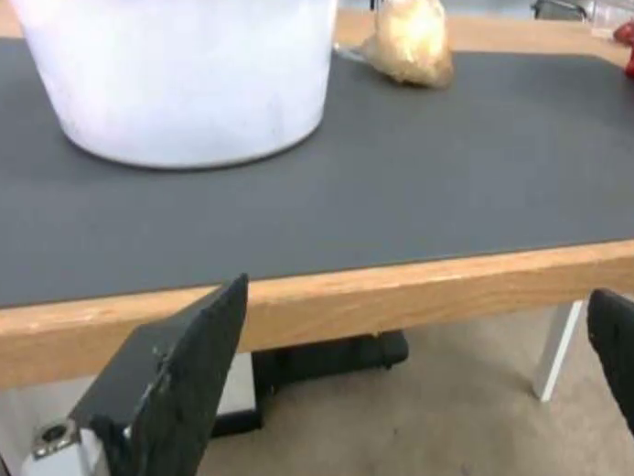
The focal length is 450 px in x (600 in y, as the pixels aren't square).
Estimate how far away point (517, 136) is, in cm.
37.8
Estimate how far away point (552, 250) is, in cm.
26.0
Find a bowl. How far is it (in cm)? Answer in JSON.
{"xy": [173, 64], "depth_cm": 24.4}
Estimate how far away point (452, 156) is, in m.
0.336
